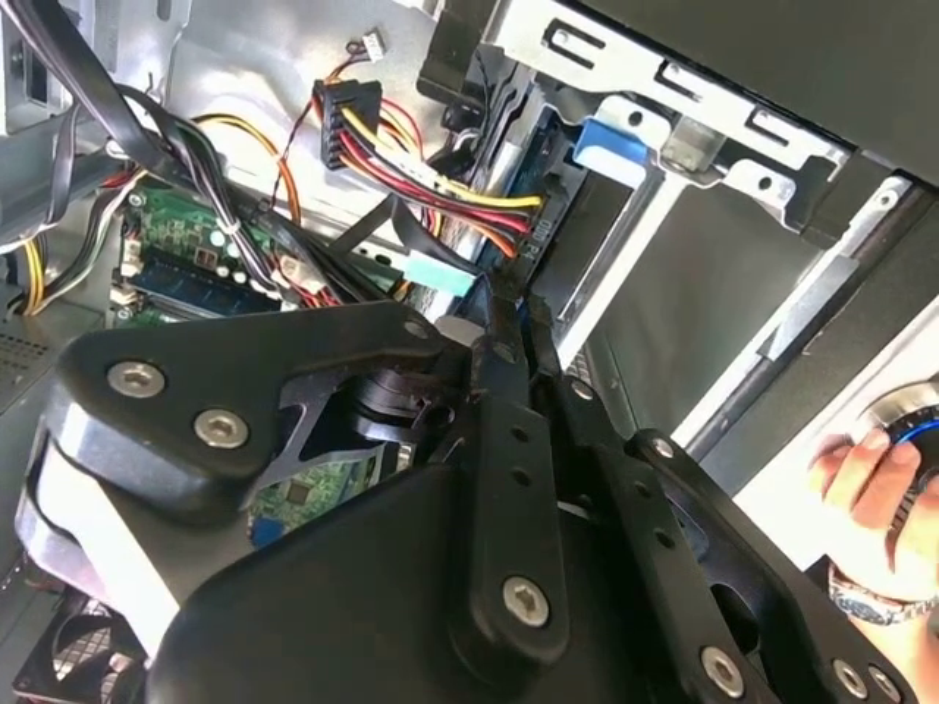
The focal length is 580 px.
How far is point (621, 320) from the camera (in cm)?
28.8
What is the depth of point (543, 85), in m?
0.15
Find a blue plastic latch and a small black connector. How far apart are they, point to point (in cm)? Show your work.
Blue plastic latch: pixel (611, 153), depth ≈ 12.9 cm
Small black connector: pixel (357, 96), depth ≈ 15.1 cm
Difference across the image ≈ 6.5 cm
Depth difference = 15.1 - 12.9 = 2.2 cm
Straight-line distance = sqrt(difference across the image^2 + depth difference^2) = sqrt(6.5^2 + 2.2^2) = 6.9 cm
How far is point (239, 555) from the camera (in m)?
0.07
